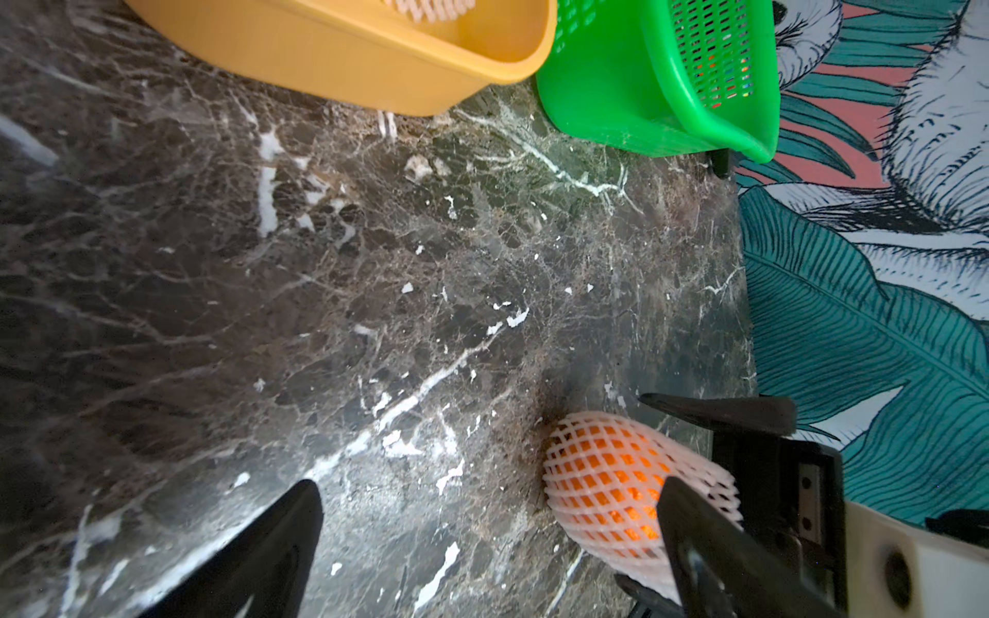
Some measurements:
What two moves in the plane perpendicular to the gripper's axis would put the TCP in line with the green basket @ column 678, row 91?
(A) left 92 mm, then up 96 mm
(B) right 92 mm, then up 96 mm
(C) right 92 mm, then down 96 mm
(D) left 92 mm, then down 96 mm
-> (B) right 92 mm, then up 96 mm
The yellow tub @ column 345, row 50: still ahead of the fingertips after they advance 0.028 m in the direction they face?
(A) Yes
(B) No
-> (A) Yes
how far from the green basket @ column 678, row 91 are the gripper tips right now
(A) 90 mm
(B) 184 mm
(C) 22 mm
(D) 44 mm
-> (B) 184 mm
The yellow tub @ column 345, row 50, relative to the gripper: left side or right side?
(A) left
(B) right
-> (A) left
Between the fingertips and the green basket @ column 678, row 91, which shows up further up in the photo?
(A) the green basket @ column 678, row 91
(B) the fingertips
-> (A) the green basket @ column 678, row 91
